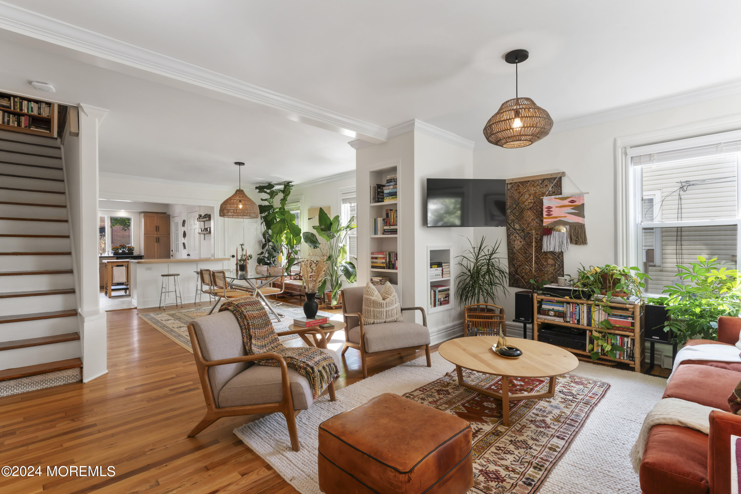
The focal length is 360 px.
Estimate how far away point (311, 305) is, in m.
3.71
